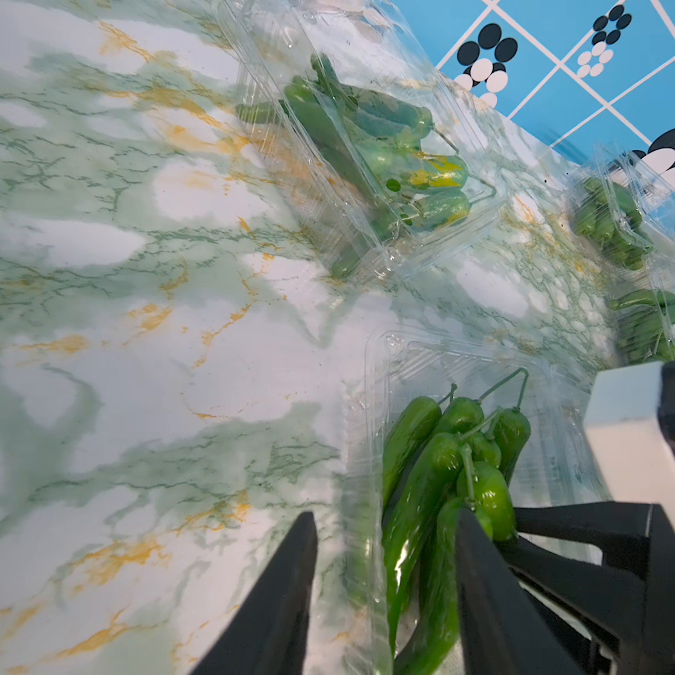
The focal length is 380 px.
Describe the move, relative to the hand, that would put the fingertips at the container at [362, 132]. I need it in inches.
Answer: Left: 0.4 inches, up: 3.1 inches, forward: 7.5 inches.
